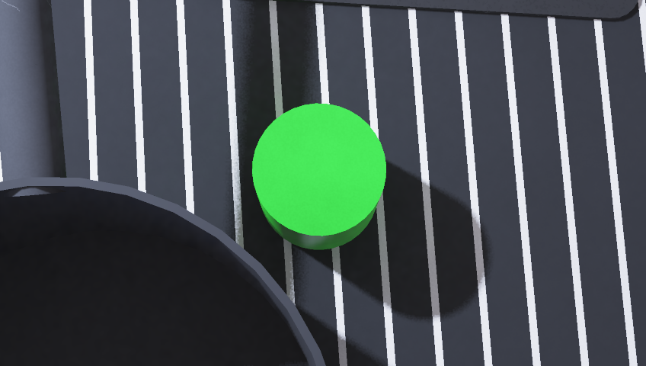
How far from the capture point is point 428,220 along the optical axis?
1.689 ft

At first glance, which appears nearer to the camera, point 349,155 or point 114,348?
point 349,155

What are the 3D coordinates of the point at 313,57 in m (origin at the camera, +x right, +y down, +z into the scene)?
(-0.004, -0.056, 0.525)

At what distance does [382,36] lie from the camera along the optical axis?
527 millimetres

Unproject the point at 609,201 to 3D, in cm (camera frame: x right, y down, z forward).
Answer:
(12.5, 0.8, 51.6)

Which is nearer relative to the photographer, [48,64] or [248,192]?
[48,64]

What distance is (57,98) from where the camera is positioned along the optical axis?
1.341 ft

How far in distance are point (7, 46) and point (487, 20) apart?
0.22 meters

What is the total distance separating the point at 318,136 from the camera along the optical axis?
18.18 inches

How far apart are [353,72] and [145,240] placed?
11.7cm

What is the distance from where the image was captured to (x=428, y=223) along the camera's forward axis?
1.688 ft

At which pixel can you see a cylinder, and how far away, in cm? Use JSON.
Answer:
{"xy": [318, 175], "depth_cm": 46.0}

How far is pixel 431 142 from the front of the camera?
1.706 feet

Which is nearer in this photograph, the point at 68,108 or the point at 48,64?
the point at 48,64

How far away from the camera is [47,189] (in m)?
0.40

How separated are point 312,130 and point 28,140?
114mm

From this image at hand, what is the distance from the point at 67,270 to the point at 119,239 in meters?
0.03

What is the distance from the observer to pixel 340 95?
1.715ft
